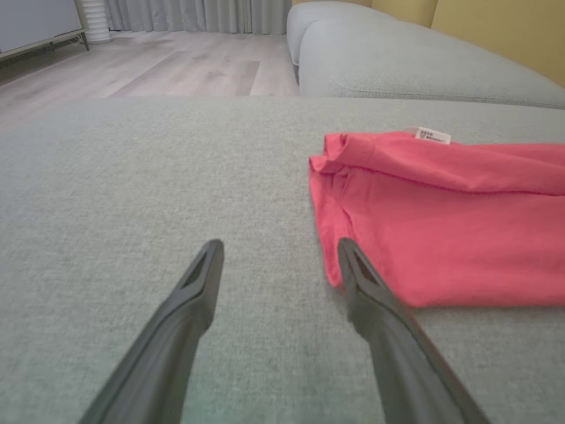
Operator: How much more depth does the garment at (461, 218) have than pixel (364, 364), in metres? Digits only.
Robot: 0.049
Operator: Tell me how far into the scene pixel (481, 372) sits, measured from the camera. Report lengths in metres. Digits only.
Robot: 0.118
Operator: At what distance from the camera does pixel (154, 35) appear, in metres? Digits only.
Robot: 2.992
Operator: Which is at less depth: pixel (258, 36) or pixel (546, 337)?
Robot: pixel (546, 337)
Operator: Say which is more distant from the camera: pixel (239, 224) or pixel (118, 33).
Robot: pixel (118, 33)
Operator: Give the 3D distance separating the garment at (461, 218) and pixel (154, 35). Report lengths in metres. Digits only.
Robot: 3.664
Operator: Please estimate how far pixel (481, 372) lies from pixel (258, 36). Report lengths in metres. Digits only.
Robot: 3.467
